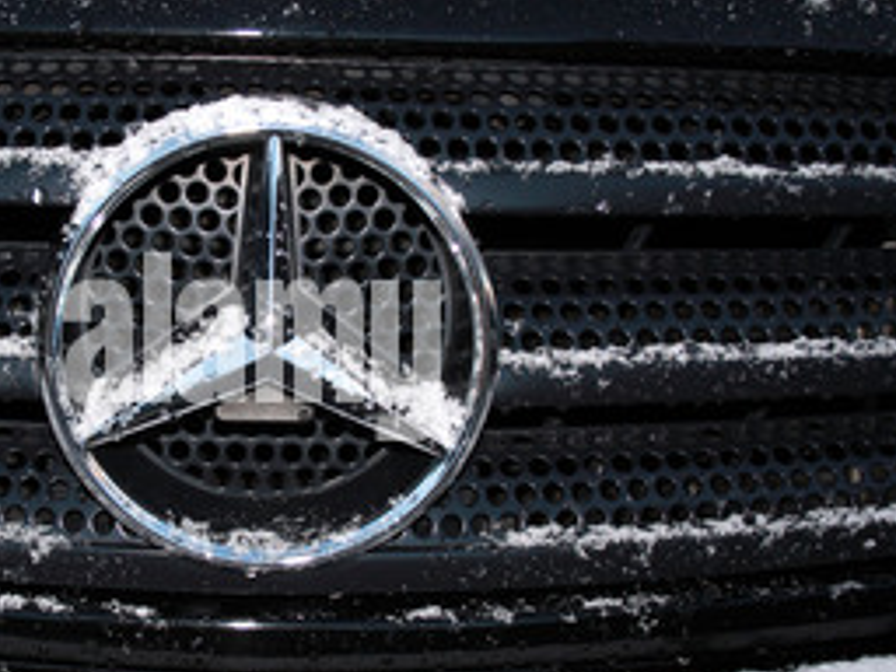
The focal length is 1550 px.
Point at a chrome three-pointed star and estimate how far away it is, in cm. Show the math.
Pixel: (267, 348)
Endpoints: (96, 383), (463, 407)
Size in the image = sqrt((463 - 96)**2 + (407 - 383)**2) = 368 px
Actual size ~ 15.7 cm
Distance = focal length * actual size / size in the image = 1550 * 15.7 / 368 = 66.1 cm
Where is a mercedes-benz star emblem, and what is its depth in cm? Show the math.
Pixel: (267, 341)
Endpoints: (190, 554), (348, 117)
Size in the image = sqrt((348 - 190)**2 + (554 - 117)**2) = 465 px
Actual size ~ 20.4 cm
Distance = focal length * actual size / size in the image = 1550 * 20.4 / 465 = 68.0 cm
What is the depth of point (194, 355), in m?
0.66
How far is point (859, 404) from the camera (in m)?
0.75
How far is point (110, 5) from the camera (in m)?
0.68
